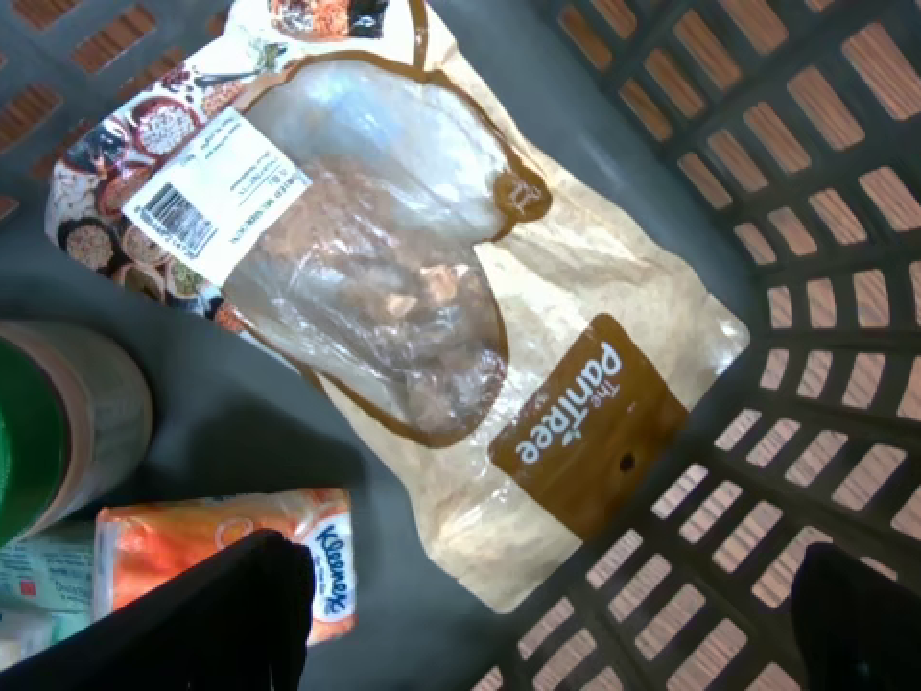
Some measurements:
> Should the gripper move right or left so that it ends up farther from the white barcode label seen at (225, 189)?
right
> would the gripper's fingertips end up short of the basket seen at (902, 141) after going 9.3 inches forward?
nope
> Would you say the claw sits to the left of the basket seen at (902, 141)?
yep
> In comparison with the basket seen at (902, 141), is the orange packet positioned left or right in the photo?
left
